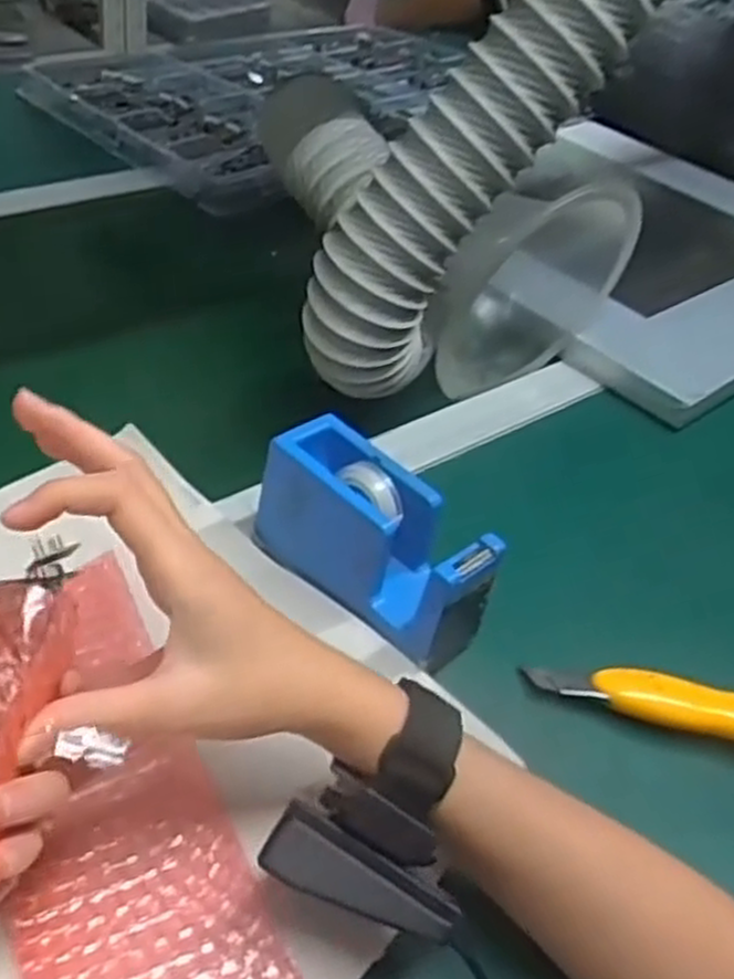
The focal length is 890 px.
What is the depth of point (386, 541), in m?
0.445
